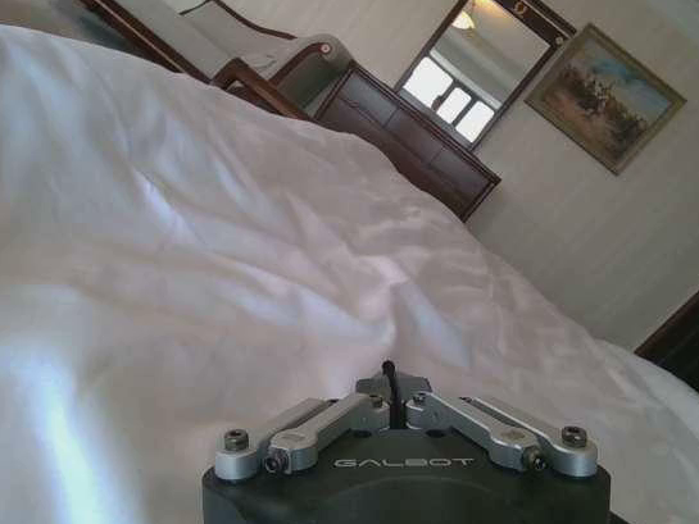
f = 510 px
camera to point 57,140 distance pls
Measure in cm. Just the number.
26
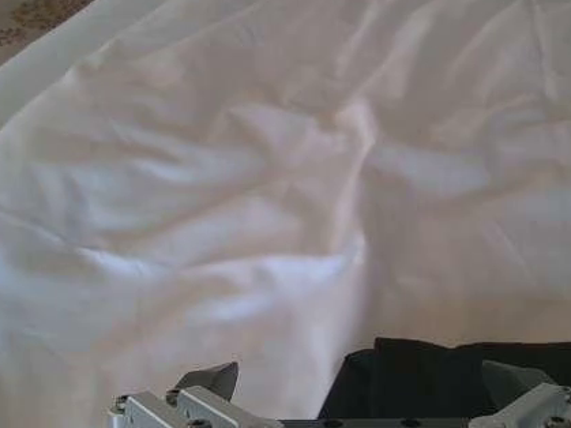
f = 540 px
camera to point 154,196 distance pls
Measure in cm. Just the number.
40
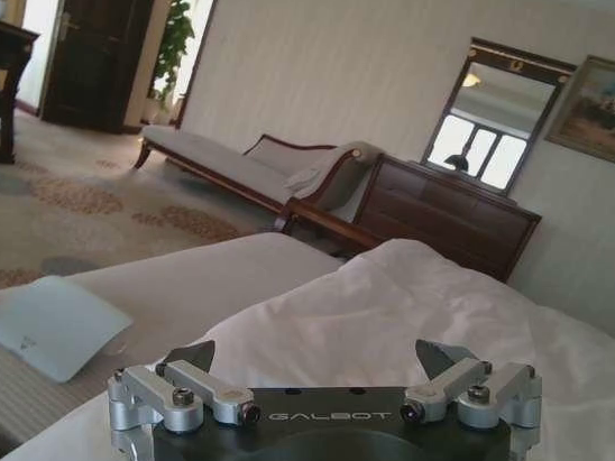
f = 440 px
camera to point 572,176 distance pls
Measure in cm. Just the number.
322
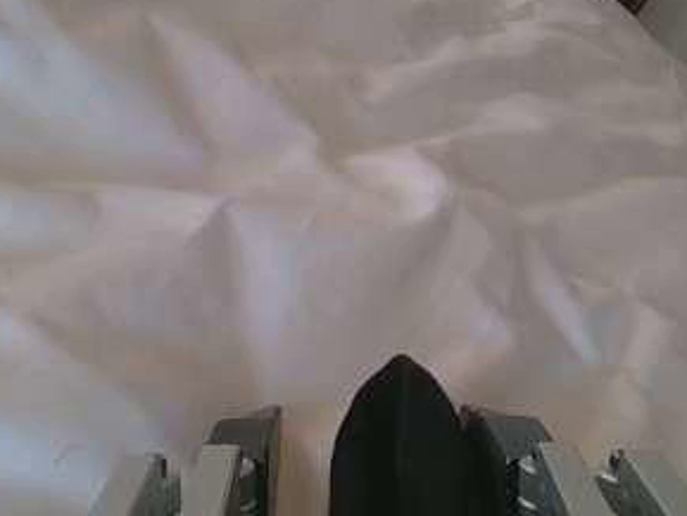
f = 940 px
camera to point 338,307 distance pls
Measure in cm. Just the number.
25
